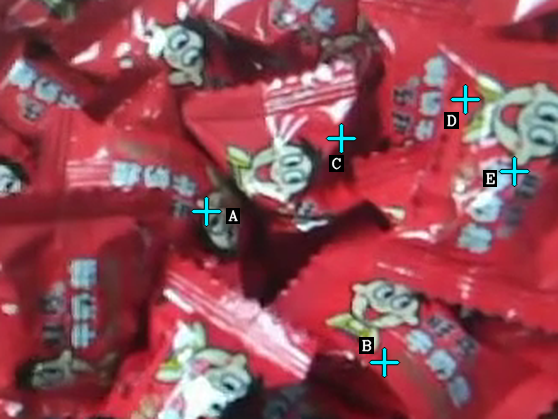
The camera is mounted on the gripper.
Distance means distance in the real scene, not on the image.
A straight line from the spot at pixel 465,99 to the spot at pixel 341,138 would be 2.3 centimetres long.
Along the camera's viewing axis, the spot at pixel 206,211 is 13.5 centimetres out.
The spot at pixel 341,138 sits 14.3 centimetres from the camera.
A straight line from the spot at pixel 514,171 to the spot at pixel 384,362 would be 3.4 centimetres long.
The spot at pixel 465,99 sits 12.9 centimetres from the camera.
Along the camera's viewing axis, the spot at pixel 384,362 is 12.8 centimetres out.
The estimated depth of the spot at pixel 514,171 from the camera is 12.5 centimetres.
